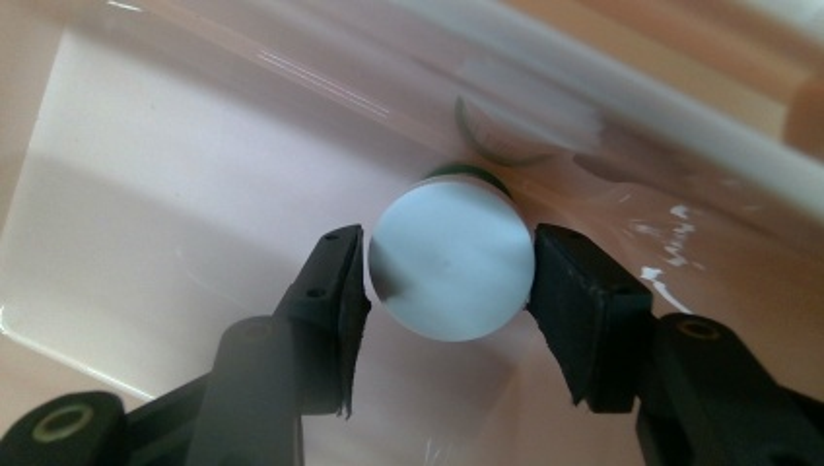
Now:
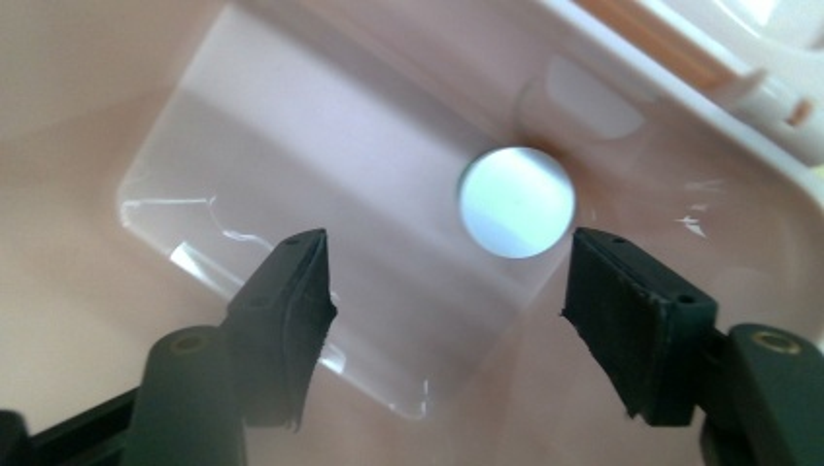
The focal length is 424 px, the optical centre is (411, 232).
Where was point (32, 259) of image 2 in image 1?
out of view
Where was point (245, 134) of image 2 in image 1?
[130, 200]
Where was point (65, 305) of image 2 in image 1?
out of view
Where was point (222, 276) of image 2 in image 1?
[141, 377]
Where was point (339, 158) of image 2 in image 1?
[254, 212]
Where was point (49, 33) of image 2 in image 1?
out of view
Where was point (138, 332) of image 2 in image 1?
out of view
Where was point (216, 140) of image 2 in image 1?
[95, 213]
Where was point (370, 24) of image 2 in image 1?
[258, 30]
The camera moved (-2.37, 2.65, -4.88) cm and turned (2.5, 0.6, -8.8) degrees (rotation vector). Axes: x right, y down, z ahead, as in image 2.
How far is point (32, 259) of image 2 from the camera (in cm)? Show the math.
Match in image 1: out of view, so can't triangulate
Estimated depth ~ 16.0 cm
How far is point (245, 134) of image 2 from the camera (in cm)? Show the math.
Match in image 1: (130, 200)
Lens distortion: small
With the camera's turn undone = (130, 200) rotated by (-2.5, -0.6, 8.8) degrees = (132, 175)
Shift in x = 132 - 245 = -113 px
Pixels from centre = 132 - 411 = -279 px
Depth = (focal length * move right - pixels from centre * move ahead) / shift = (424 * (-2.37) - (-279) * (-4.88)) / (-113) = (-1004.88 - 1361.52) / (-113) = -2366.4 / (-113) = 20.9 cm
